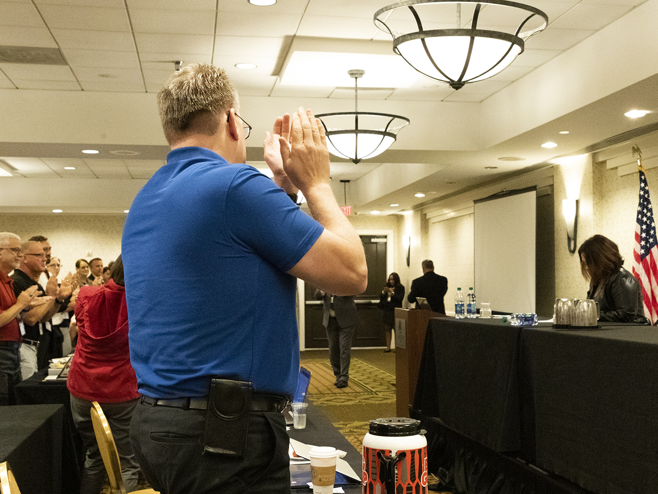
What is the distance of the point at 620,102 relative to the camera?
537 cm

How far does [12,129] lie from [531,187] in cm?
570

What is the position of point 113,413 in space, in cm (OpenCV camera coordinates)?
(-103, 80, 348)

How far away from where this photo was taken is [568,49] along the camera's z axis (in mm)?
5744

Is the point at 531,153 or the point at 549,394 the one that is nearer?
the point at 549,394

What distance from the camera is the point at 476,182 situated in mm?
10160

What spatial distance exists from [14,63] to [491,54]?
4250mm

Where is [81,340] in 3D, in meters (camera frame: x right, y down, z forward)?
(-1.20, 0.46, 3.55)

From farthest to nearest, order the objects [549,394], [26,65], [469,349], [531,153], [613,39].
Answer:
[531,153]
[26,65]
[613,39]
[469,349]
[549,394]

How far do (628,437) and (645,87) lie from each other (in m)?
3.12

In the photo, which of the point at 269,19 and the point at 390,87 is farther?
the point at 390,87

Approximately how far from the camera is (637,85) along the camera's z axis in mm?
4862

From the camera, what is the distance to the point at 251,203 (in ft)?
3.55

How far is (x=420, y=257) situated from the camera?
13.7 metres

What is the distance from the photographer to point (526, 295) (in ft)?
28.0

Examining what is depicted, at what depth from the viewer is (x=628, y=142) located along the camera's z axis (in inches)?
266

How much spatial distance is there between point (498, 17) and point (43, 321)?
4.37 m

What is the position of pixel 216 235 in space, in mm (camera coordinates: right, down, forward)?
(-171, -17, 1097)

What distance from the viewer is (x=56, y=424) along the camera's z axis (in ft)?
10.6

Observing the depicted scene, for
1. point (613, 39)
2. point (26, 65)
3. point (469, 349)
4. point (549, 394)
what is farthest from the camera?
point (26, 65)

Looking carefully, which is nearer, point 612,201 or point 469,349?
point 469,349

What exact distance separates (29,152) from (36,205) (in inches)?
211

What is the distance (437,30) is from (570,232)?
4.50 m
